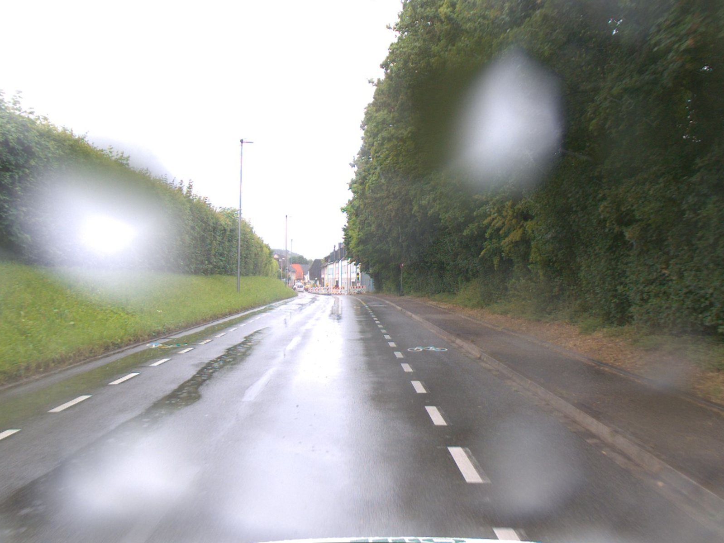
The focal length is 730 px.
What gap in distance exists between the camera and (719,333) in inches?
415

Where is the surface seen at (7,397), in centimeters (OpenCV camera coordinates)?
(-472, 161, 978)

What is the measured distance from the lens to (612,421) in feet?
23.4

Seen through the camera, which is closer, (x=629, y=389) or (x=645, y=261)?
(x=629, y=389)

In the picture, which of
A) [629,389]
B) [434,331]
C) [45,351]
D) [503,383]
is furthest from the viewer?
[434,331]

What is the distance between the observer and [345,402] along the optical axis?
8.61 meters

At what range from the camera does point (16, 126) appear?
1661cm

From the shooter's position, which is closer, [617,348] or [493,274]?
[617,348]

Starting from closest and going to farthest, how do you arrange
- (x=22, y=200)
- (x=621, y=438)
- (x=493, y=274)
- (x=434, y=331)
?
(x=621, y=438), (x=22, y=200), (x=434, y=331), (x=493, y=274)

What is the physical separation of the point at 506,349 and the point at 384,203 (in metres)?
22.6

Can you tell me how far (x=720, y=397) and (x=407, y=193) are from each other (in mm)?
26145

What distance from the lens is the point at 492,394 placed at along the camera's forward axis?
9139 mm

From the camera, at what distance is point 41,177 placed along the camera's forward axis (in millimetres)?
18052

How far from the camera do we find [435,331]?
19.5 m

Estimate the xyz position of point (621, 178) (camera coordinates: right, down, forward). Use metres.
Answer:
(4.45, -1.52, 12.48)

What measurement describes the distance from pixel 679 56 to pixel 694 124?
6.21 m

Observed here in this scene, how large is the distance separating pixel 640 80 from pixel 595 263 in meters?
6.63

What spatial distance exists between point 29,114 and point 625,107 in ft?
44.3

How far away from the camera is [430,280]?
3904 cm

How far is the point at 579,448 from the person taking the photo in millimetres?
6502

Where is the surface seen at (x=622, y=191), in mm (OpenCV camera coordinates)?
(4243, -1248, 11835)

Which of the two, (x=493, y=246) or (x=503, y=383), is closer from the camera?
(x=503, y=383)

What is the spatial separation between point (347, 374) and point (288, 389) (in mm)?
1576
